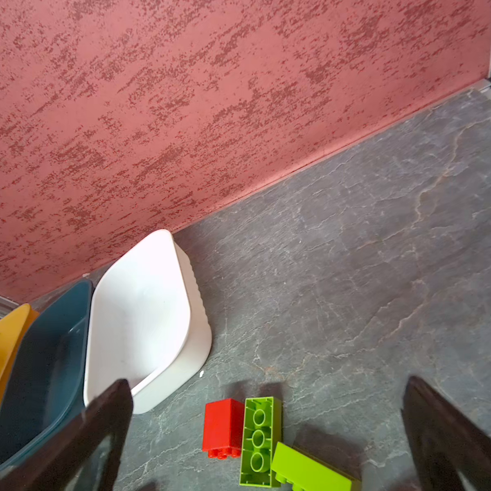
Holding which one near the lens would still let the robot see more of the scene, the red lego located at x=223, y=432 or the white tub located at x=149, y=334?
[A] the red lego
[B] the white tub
A
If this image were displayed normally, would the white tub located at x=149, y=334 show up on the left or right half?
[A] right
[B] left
B
